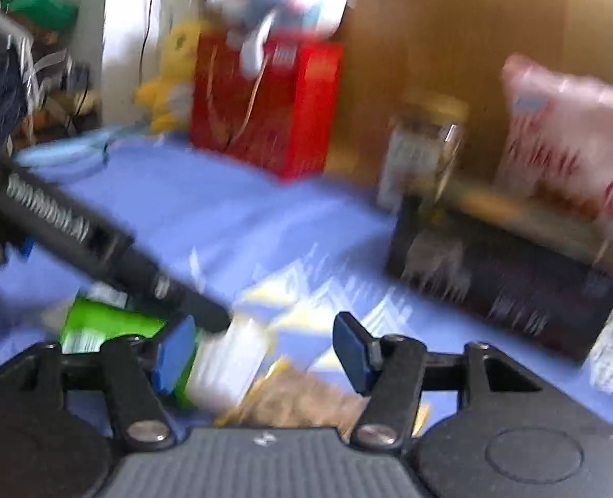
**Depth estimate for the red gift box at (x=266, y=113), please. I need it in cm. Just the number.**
50

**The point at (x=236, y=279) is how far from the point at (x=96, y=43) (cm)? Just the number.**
71

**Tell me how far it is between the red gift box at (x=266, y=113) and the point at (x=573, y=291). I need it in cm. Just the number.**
42

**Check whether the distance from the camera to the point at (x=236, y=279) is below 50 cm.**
Yes

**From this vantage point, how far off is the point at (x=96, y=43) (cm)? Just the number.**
66

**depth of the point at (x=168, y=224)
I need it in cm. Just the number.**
36

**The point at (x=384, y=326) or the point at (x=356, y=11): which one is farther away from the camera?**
point at (x=356, y=11)

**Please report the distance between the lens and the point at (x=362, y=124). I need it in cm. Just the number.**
56

